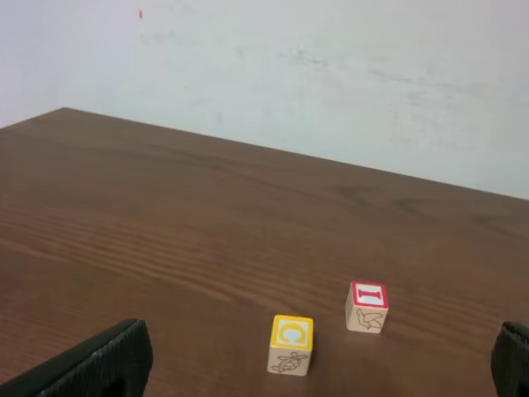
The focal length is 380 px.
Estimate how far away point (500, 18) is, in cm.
51.4
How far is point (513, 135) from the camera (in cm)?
58.3
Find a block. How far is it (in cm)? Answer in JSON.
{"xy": [291, 337], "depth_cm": 26.6}
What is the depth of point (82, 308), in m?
0.297
